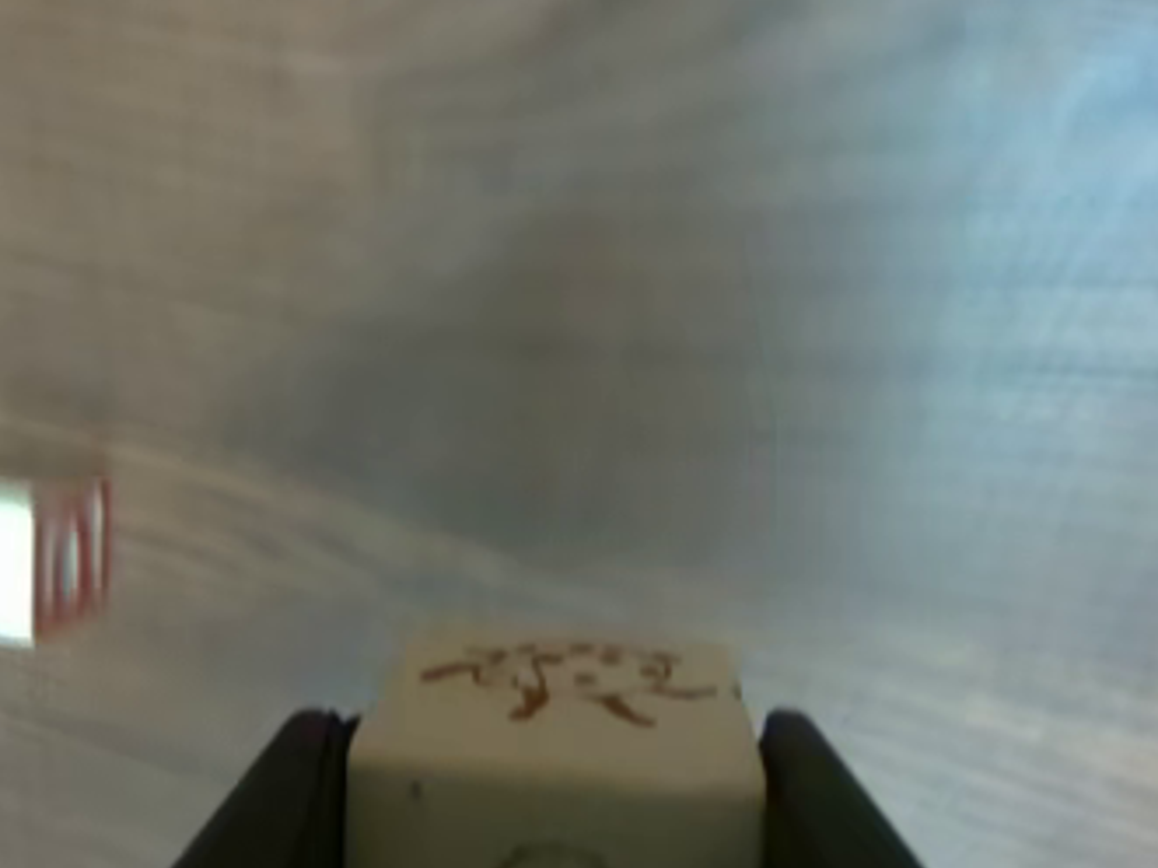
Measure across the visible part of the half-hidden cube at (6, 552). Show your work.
Real size: about 3.4 cm
Opposite edges: (6, 481), (6, 642)
Size in pixels = 642 - 481 = 161 px
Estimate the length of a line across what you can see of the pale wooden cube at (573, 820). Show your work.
Real size: about 2.9 cm
Opposite edges: (348, 820), (760, 820)
Size in pixels = 760 - 348 = 412 px
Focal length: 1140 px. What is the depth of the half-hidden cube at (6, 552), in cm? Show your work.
Depth = focal length * real size / size in pixels = 1140 * 3.4 / 161 = 24.1 cm
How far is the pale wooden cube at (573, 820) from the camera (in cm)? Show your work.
Depth = focal length * real size / size in pixels = 1140 * 2.9 / 412 = 8.0 cm
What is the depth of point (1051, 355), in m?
0.219
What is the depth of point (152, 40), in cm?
24.5
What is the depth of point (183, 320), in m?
0.253
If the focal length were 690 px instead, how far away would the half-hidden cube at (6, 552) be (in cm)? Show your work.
Depth = focal length * real size / size in pixels = 690 * 3.4 / 161 = 14.6 cm
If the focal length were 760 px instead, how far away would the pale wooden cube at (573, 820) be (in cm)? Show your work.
Depth = focal length * real size / size in pixels = 760 * 2.9 / 412 = 5.3 cm
